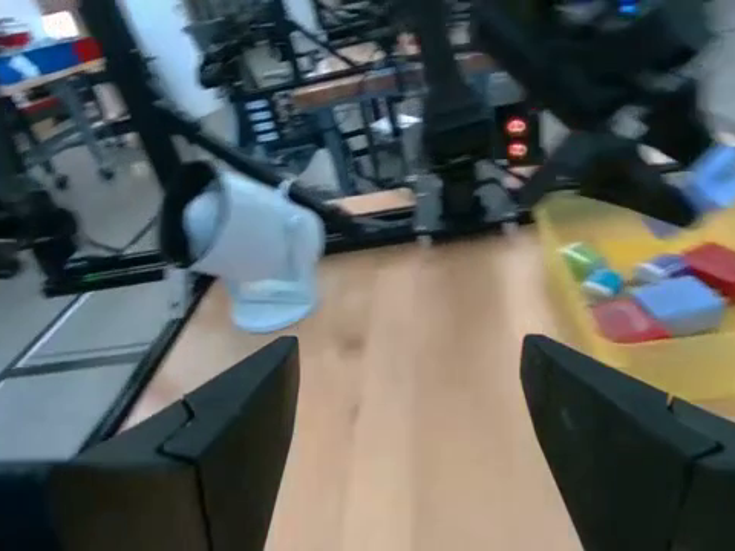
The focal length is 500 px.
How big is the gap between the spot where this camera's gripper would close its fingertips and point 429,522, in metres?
0.262

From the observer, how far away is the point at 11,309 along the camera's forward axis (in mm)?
2871

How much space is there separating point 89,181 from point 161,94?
480.5 centimetres

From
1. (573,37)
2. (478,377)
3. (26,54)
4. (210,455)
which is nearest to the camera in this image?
(210,455)

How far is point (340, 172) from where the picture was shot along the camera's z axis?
7.340 feet

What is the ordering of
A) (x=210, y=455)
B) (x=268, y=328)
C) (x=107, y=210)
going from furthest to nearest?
(x=107, y=210) > (x=268, y=328) > (x=210, y=455)

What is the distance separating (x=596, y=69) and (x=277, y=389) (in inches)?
12.53

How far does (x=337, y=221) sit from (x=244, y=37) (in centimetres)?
170.3

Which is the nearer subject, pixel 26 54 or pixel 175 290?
pixel 175 290

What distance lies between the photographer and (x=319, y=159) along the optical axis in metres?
2.270

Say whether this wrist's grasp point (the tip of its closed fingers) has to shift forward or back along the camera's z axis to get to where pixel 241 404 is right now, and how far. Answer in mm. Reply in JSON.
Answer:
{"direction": "back", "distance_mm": 36}

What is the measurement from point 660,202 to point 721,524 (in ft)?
1.026

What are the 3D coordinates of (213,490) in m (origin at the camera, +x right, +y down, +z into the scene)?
(-0.019, 0.027, 0.063)

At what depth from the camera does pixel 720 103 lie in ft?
9.524

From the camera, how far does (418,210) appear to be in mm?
666

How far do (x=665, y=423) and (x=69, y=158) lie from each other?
576.2 centimetres

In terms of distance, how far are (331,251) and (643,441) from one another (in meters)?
0.621

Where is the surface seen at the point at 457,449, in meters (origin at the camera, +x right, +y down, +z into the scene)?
(0.066, 0.129, 0.369)

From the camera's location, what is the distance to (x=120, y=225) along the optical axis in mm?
3496

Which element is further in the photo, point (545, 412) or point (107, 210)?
point (107, 210)

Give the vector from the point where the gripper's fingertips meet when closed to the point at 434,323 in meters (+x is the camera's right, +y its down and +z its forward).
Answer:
(0.056, 0.030, 0.392)

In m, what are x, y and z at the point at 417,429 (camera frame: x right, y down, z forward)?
(0.039, 0.121, 0.393)

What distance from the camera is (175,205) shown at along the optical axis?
0.516 m

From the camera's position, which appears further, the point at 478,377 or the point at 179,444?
the point at 478,377

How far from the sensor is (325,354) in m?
0.497

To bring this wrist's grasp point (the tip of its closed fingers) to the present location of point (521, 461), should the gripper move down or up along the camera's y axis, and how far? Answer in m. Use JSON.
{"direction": "down", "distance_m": 0.112}

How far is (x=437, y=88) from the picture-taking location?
0.556 m
